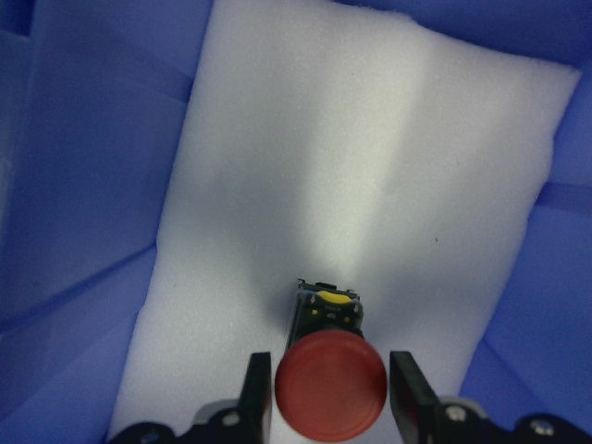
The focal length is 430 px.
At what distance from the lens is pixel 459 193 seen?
8.14 inches

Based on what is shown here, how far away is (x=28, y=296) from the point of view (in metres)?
0.123

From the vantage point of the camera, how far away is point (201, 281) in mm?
217

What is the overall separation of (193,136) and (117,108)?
6.6 centimetres

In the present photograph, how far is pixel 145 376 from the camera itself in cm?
22.5

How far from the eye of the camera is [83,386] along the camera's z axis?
0.582ft

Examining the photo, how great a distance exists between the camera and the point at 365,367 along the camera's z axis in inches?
5.73

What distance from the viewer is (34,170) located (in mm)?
110

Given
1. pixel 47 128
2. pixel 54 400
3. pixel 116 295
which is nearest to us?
pixel 47 128

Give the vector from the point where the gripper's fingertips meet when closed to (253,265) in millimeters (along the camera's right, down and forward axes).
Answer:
(-34, -36, 55)

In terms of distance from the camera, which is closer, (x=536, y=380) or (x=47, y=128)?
(x=47, y=128)

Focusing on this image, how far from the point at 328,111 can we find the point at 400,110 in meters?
0.034

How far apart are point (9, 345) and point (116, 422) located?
13.3 cm

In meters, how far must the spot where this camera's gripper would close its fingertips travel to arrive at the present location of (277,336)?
0.064

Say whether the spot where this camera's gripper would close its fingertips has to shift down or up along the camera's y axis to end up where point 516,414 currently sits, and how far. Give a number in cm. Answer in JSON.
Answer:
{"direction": "down", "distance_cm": 2.3}

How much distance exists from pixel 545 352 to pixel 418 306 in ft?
0.195

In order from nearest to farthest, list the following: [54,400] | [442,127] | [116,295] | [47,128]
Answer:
1. [47,128]
2. [54,400]
3. [116,295]
4. [442,127]

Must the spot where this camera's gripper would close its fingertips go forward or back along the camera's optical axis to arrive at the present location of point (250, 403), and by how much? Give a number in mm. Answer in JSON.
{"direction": "back", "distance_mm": 43}

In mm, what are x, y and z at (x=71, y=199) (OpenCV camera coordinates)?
(-69, -7, 131)

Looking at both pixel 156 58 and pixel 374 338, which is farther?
pixel 374 338

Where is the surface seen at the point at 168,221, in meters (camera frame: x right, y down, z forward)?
(-0.064, 0.000, 0.213)

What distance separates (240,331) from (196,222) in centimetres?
6.0

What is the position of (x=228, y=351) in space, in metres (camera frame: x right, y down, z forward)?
(-0.036, 0.067, 0.222)

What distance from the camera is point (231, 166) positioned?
0.208m

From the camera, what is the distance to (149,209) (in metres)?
0.196

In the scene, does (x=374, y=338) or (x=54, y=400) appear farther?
(x=374, y=338)

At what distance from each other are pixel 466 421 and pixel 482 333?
0.123m
